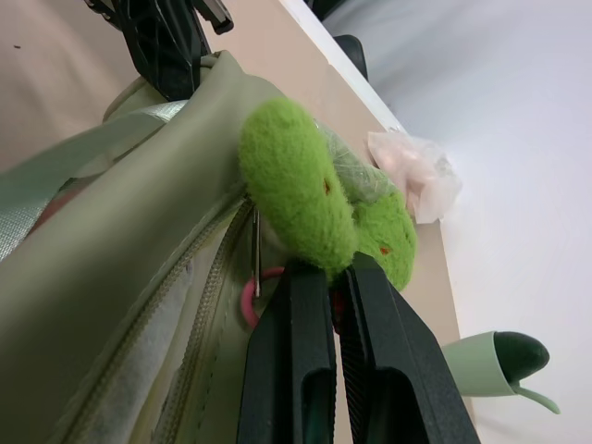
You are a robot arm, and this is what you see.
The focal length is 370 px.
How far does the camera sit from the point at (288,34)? 56.9 cm
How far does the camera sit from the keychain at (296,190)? 7.6 cm
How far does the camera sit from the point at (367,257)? 9.0 cm
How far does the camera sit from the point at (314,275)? 8.0 cm
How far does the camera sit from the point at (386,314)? 6.9 cm
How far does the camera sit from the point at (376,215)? 11.9 cm
